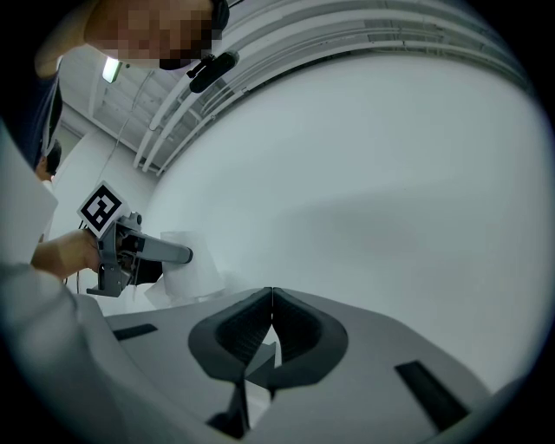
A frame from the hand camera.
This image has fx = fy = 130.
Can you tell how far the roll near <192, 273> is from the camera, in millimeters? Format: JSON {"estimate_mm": 179}
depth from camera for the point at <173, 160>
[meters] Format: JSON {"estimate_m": 1.406}
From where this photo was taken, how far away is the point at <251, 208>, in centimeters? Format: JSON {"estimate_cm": 27.7}
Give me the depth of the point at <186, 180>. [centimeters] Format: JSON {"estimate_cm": 64.0}
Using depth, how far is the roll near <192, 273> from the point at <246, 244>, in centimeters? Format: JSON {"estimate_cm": 10.9}
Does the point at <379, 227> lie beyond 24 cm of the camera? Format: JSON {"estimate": false}
